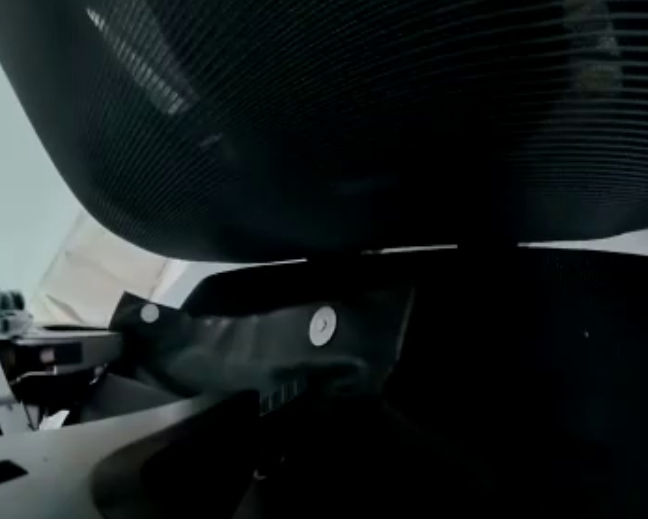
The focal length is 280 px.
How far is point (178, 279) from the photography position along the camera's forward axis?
0.633 metres

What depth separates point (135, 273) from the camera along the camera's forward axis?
672 millimetres

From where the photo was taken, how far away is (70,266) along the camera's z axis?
602 millimetres

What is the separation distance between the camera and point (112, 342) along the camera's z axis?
0.782 ft

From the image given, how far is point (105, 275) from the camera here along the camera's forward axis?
0.631 meters

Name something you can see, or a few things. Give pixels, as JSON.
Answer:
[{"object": "black bag", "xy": [256, 350]}]
